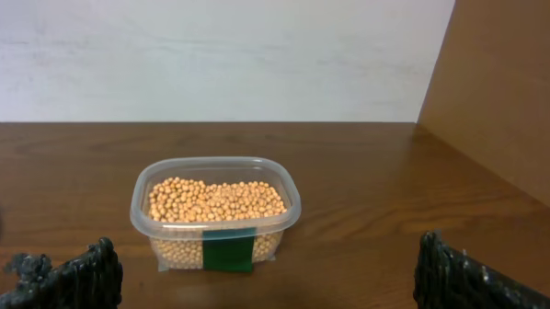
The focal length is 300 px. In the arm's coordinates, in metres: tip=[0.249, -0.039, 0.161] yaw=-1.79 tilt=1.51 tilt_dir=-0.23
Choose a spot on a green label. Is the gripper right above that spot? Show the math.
Green label: pixel (226, 253)
Going straight down, the gripper lands: below the image
Error right in the image: about -0.025 m
Error up in the image: about 0.136 m
Image right, in the arm's axes = (cos(yaw), sin(yaw)) = (cos(-1.79), sin(-1.79)) = (-0.217, -0.976)
Image up, in the arm's axes = (-sin(yaw), cos(yaw)) = (0.976, -0.217)
Move = error right * image right + error up * image up = -0.025 * (-0.217, -0.976) + 0.136 * (0.976, -0.217) = (0.138, -0.005) m
Target = tip + move = (0.249, -0.039) + (0.138, -0.005) = (0.387, -0.044) m
Distance to move = sqrt(0.138^2 + (-0.005)^2) = 0.138 m
Lined up (within 0.02 m)? 0.138 >= 0.02, so no
